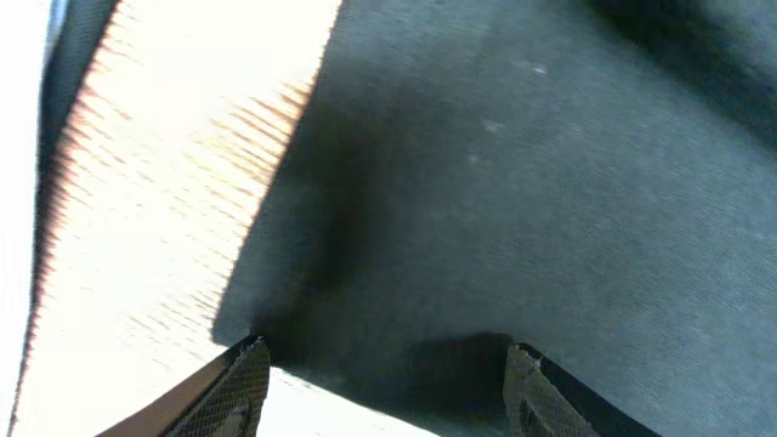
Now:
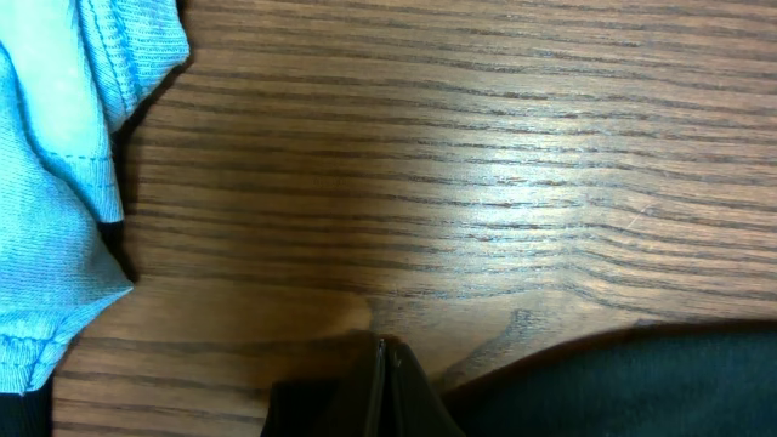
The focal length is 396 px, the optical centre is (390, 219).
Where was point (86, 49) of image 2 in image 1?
out of view
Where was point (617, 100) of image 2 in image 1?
out of view
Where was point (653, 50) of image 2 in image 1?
out of view
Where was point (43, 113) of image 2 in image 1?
out of view
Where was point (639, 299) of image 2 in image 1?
out of view
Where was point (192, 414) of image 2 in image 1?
out of view
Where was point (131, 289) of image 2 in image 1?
out of view
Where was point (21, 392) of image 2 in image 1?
out of view
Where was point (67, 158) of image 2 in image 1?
out of view
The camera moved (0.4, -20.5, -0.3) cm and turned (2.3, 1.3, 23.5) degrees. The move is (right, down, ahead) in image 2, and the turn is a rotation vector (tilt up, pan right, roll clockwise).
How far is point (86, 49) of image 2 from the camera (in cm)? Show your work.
In image 1: out of view, so can't triangulate
Estimated depth ≈ 7.8 cm
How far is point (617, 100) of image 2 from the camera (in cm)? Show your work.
In image 1: out of view, so can't triangulate
Estimated depth ≈ 9.3 cm
